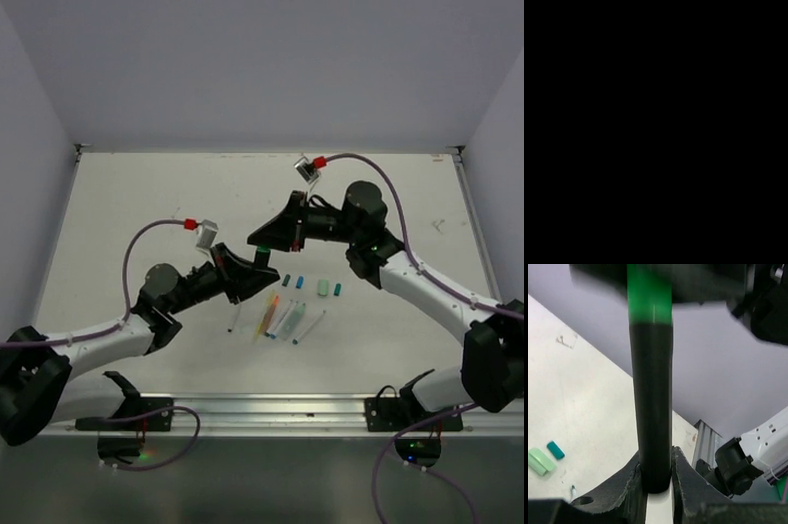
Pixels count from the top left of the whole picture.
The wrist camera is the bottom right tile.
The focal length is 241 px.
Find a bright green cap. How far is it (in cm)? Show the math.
Position in the image: (650, 298)
Edge pixels: (627, 292), (671, 292)
Apparent size = 671 - 627 = 44 px
Actual size: about 1.6 cm
Distance from the camera = focal length * actual size / apparent size = 241 * 1.6 / 44 = 8.8 cm
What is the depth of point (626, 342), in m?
0.724
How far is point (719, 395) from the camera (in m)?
0.744
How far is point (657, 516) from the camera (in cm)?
41.7
